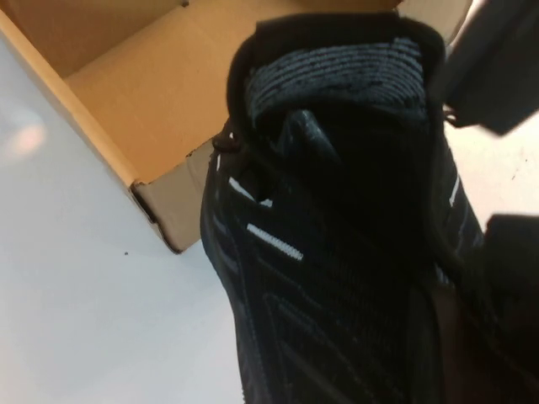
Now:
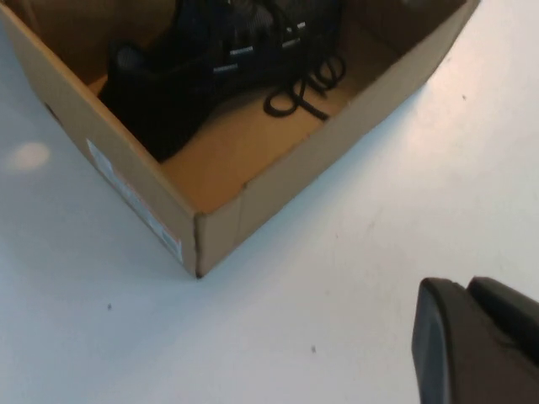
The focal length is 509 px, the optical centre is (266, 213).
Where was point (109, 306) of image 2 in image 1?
[126, 263]
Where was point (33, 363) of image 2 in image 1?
[59, 325]
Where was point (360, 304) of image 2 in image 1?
hidden
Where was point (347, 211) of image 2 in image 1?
hidden
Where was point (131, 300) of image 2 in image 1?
[146, 253]
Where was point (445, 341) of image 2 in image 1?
on the gripper
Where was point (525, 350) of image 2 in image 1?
on the gripper
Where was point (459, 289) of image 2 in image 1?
on the gripper
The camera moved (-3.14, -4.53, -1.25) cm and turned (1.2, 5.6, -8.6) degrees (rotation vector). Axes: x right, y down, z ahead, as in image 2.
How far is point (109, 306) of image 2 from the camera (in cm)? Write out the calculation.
Same point in image 1: (126, 263)
Lens distortion: small
With the camera's turn undone = (126, 263) rotated by (-1.2, -5.6, 8.6) degrees = (64, 250)
Disparity in y = 250 - 306 = -56 px
Pixels from centre = 250 - 213 = 37 px
Depth = (focal length * move down - pixels from centre * move ahead) / disparity = (509 * (-4.53) - 37 * (-1.25)) / (-56) = (-2305.77 - (-46.25)) / (-56) = -2259.52 / (-56) = 40.3 cm
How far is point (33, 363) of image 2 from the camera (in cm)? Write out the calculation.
Same point in image 1: (59, 325)
Lens distortion: small
With the camera's turn undone = (59, 325) rotated by (-1.2, -5.6, 8.6) degrees = (-19, 304)
Disparity in y = 304 - 363 = -59 px
Pixels from centre = 304 - 213 = 91 px
Depth = (focal length * move down - pixels from centre * move ahead) / disparity = (509 * (-4.53) - 91 * (-1.25)) / (-59) = (-2305.77 - (-113.75)) / (-59) = -2192.02 / (-59) = 37.2 cm
